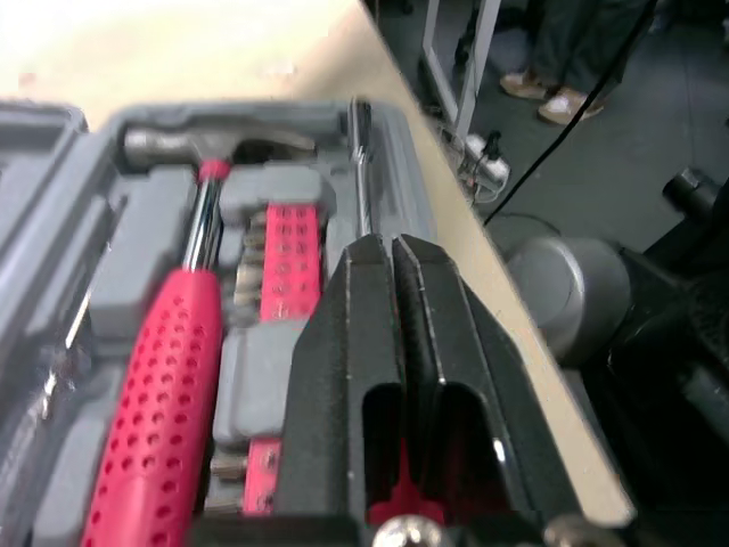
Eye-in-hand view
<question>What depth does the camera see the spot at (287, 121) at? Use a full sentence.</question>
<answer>The spot at (287, 121) is at a depth of 185 mm.</answer>
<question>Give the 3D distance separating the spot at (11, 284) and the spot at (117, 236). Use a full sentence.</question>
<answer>The straight-line distance between the spot at (11, 284) and the spot at (117, 236) is 30 mm.</answer>
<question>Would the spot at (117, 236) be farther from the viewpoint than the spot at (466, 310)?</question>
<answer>yes</answer>
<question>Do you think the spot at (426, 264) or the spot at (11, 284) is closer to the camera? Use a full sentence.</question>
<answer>From the camera's viewpoint, the closer of the spot at (426, 264) and the spot at (11, 284) is the spot at (426, 264).</answer>
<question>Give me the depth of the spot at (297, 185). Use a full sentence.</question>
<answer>The spot at (297, 185) sits 155 mm from the camera.</answer>
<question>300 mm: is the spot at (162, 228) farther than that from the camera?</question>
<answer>no</answer>
